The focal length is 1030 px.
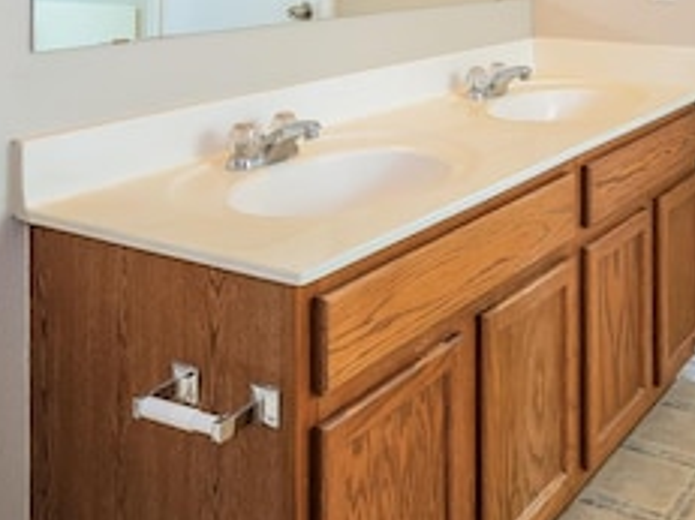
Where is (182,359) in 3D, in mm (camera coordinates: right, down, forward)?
(-207, 123, 1381)

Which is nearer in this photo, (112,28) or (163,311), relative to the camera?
(163,311)

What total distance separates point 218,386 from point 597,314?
96 cm

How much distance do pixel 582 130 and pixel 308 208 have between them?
577mm

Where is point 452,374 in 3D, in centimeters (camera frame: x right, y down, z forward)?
(16, 17, 159)

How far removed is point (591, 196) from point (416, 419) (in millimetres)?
686

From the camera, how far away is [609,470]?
236 centimetres

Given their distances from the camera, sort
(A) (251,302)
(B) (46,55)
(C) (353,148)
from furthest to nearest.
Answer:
(C) (353,148) → (B) (46,55) → (A) (251,302)

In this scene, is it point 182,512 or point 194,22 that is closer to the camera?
point 182,512

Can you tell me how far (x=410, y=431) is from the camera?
1.51 metres

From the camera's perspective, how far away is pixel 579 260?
6.45 feet

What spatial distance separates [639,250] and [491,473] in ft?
2.43

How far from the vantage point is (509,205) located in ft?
5.55

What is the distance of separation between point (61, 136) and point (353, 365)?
1.88ft

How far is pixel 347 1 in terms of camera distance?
84.4 inches

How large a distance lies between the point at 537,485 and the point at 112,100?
1001 mm

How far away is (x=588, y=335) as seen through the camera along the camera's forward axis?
2016mm

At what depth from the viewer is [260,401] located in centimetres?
131

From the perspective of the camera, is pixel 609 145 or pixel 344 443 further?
pixel 609 145

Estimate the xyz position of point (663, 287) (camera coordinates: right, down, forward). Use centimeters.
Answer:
(74, 6, 236)

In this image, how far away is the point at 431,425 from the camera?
1.56 meters

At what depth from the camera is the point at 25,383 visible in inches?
62.0

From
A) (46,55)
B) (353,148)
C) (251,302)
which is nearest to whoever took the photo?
(251,302)
